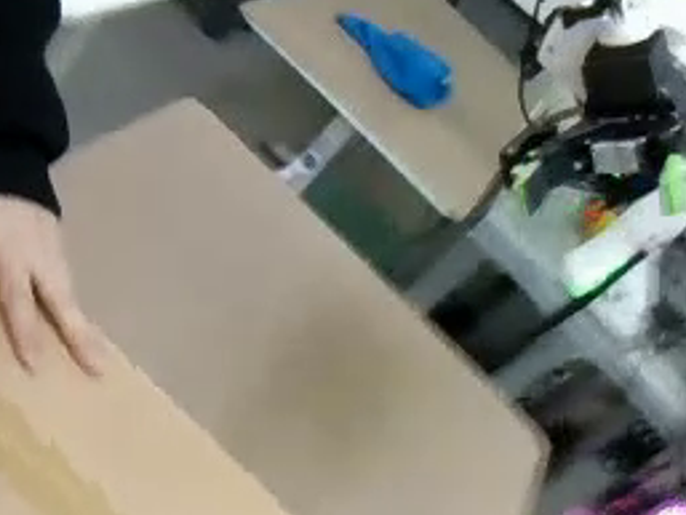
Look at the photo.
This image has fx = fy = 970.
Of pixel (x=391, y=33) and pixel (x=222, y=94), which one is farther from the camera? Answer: Pixel (x=222, y=94).
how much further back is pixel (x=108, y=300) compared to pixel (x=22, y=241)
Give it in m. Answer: Around 0.21 m, I think.
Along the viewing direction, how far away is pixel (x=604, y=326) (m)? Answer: 1.88 m.
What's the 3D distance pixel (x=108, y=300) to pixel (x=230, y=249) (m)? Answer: roughly 0.19 m
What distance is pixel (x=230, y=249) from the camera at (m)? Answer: Depth: 0.98 m.
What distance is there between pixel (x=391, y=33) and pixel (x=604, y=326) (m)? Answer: Roughly 0.77 m in a straight line.
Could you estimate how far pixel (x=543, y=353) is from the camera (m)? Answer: Looks like 1.93 m.
